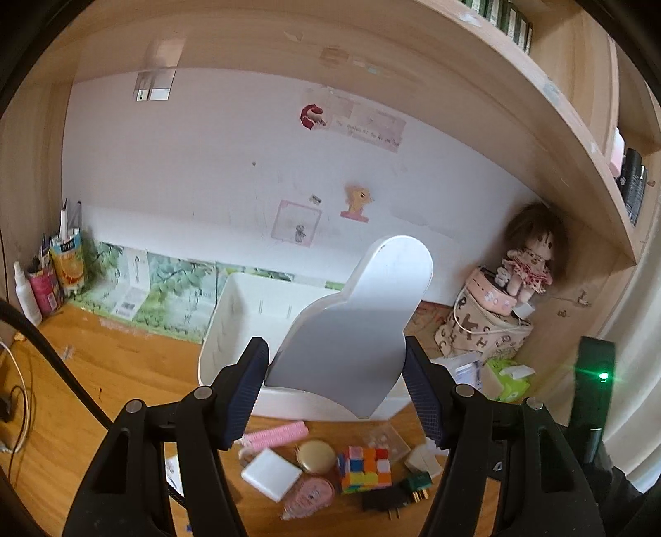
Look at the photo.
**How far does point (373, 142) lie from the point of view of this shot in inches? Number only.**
14.3

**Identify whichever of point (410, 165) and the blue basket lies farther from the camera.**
No blue basket in this image

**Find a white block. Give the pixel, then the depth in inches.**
(271, 479), 8.5 inches

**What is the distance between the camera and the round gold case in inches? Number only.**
10.7

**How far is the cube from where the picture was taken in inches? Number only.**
9.4

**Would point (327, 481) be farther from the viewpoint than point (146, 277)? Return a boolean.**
False

